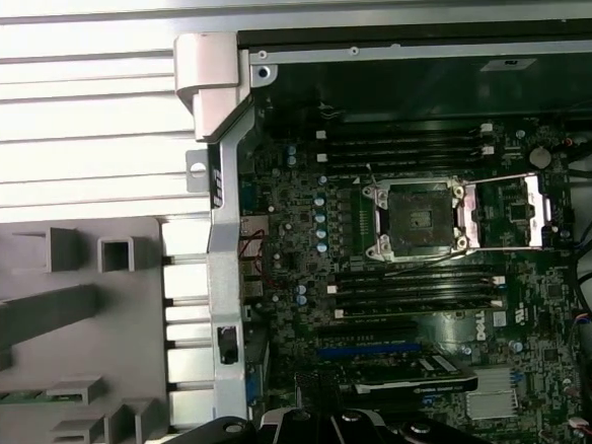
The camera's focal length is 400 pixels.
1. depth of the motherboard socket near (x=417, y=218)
That's 0.365 metres.
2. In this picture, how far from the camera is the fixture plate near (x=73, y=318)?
About 0.335 metres.
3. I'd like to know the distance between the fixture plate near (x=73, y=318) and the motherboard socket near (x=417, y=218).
Best guess: 0.311 metres.
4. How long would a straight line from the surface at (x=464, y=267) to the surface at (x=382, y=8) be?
My estimate is 0.263 metres.
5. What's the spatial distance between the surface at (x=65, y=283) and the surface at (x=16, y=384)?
My estimate is 0.103 metres.
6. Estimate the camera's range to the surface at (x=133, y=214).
That's 0.380 metres.
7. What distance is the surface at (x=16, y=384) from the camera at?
Approximately 0.362 metres.
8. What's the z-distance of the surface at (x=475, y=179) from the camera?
0.369 metres, roughly.
